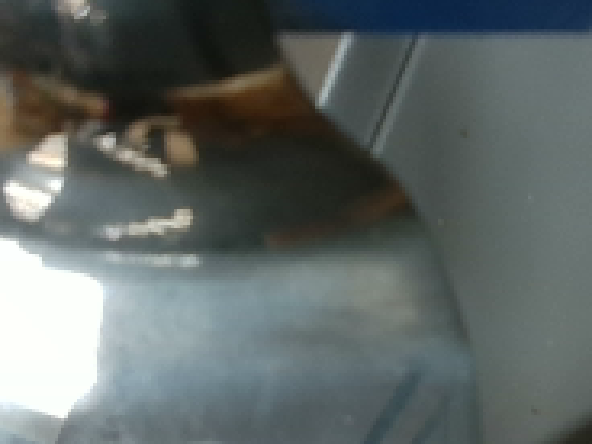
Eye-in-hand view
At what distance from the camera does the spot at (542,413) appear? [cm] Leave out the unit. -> 14
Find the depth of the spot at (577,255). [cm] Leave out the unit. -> 14
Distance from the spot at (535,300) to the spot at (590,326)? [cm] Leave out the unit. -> 1
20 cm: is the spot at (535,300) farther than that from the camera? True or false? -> False.
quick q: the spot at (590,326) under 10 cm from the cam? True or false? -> False.
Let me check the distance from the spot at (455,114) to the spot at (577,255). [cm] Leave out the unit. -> 3
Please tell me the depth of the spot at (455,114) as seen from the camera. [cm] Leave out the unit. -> 13
